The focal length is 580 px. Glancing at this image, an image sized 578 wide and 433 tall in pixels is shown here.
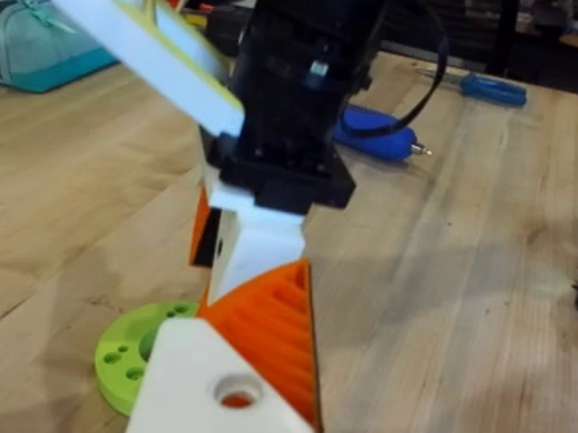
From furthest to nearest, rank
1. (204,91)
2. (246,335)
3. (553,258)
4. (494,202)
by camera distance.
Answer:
(494,202) > (553,258) > (204,91) > (246,335)

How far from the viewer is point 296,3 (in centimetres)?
24.5

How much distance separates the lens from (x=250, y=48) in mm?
262

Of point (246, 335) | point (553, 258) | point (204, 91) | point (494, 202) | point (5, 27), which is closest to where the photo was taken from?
point (246, 335)

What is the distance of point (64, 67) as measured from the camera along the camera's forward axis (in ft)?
2.48

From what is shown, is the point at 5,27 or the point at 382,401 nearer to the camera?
the point at 382,401

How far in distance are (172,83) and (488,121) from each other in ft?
1.96

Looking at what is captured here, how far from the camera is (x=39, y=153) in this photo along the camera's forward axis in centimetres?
59.7

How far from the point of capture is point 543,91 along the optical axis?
880 millimetres

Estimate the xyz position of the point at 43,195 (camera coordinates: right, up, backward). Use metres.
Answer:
(-0.219, 0.019, -0.531)

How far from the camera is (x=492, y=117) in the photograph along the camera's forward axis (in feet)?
2.54

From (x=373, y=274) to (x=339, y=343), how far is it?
3.43 inches

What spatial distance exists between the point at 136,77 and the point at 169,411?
2.448 feet

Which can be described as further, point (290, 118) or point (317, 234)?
point (317, 234)

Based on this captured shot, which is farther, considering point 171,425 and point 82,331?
point 82,331

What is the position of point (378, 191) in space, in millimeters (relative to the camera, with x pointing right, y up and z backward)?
(90, 25, -581)

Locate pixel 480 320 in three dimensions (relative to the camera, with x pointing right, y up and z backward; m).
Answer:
(0.144, -0.079, -0.427)

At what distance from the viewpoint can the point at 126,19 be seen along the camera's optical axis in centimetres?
23.6

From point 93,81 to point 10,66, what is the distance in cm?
9.8

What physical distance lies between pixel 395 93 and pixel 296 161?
589mm

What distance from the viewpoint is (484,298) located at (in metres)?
0.45

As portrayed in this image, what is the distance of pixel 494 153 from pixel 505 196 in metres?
0.10

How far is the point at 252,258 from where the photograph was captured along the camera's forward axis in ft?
0.90
